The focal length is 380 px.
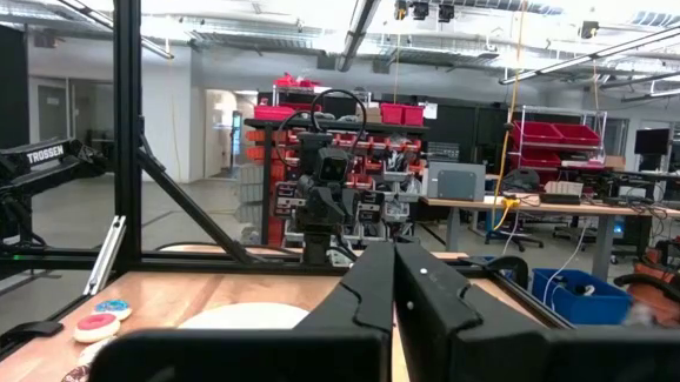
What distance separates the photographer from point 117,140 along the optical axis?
71.1 cm

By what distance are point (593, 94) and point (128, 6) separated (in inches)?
232.34

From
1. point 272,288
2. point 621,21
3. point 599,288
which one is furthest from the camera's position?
point 621,21

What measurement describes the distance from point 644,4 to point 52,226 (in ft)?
19.560

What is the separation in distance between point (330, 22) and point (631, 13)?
3228mm

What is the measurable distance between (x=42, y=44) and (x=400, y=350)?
6116 mm

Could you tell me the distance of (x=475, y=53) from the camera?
189.09 inches

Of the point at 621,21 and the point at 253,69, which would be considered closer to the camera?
the point at 621,21

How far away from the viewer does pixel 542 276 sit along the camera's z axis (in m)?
2.488

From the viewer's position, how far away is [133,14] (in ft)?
2.341

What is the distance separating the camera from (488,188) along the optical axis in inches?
111.74

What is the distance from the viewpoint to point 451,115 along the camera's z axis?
14.028 ft

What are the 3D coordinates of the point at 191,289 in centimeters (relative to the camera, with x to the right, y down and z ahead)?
(-26.1, 17.4, 67.9)

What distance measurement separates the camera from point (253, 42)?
16.423ft

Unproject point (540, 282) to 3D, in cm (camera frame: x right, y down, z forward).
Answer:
(133.5, 61.0, 247.6)

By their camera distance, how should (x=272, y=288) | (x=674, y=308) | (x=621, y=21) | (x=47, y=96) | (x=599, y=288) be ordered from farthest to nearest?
(x=47, y=96) > (x=621, y=21) > (x=599, y=288) > (x=674, y=308) > (x=272, y=288)

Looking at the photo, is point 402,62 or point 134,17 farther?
point 402,62

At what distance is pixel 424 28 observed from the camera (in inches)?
175.49

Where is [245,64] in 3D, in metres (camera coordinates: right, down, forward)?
(-1.273, -1.717, 5.144)

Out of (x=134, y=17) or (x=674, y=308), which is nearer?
(x=134, y=17)

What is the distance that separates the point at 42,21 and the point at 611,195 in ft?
20.734

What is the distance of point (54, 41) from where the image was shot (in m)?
4.854

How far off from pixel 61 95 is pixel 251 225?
382.9 cm
